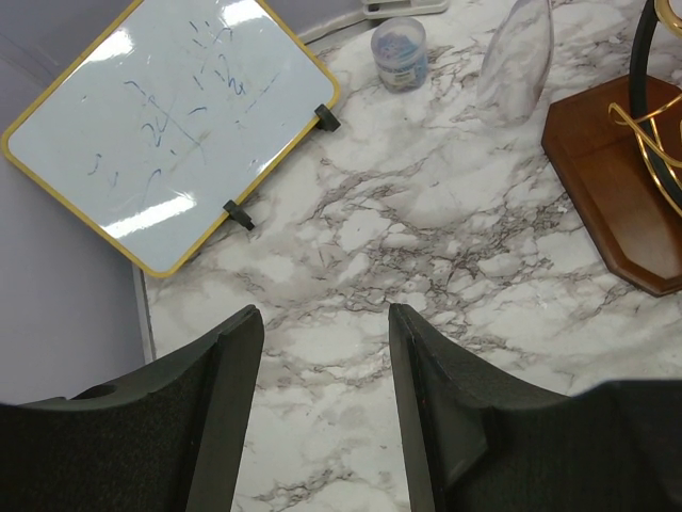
sensor-to-spot at pixel x=386, y=72 distance:
18 inches.
depth of the spot at pixel x=425, y=489:
3 inches.
the spot at pixel x=159, y=160 distance from viewpoint:
17 inches.
depth to the spot at pixel x=525, y=426:
2 inches.
the spot at pixel x=366, y=27/the spot at pixel x=49, y=155 closer to camera:
The spot at pixel x=49, y=155.
the spot at pixel x=515, y=342 z-depth:
15 inches.
Distance (the spot at pixel x=525, y=426, the spot at pixel x=366, y=27):
23 inches.
